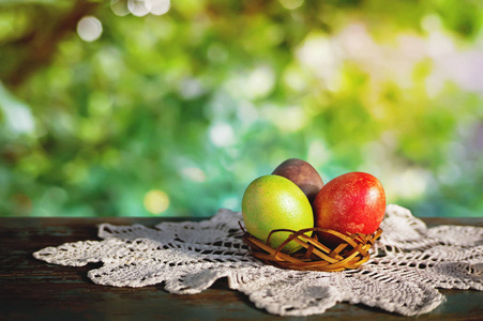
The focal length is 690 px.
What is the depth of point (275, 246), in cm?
46.5
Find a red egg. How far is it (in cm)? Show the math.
Pixel: (350, 204)
Endpoints: (314, 215), (385, 194)
Span in the image = √((385 - 314)² + (215 - 194)²) = 74 px
Actual span ≈ 5.0 cm
Distance from the camera = focal length · actual span / span in the image = 690 · 5.0 / 74 = 46.6 cm
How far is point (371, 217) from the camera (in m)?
0.468
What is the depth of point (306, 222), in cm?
46.4
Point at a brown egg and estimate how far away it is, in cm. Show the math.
Pixel: (301, 176)
Endpoints: (282, 163), (319, 189)
Span in the image = √((319 - 282)² + (189 - 163)²) = 45 px
Actual span ≈ 3.4 cm
Distance from the camera = focal length · actual span / span in the image = 690 · 3.4 / 45 = 52.1 cm
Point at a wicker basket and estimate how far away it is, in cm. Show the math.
Pixel: (315, 250)
Endpoints: (251, 250), (367, 250)
Span in the image = 367 - 251 = 116 px
Actual span ≈ 7.6 cm
Distance from the camera = focal length · actual span / span in the image = 690 · 7.6 / 116 = 45.2 cm
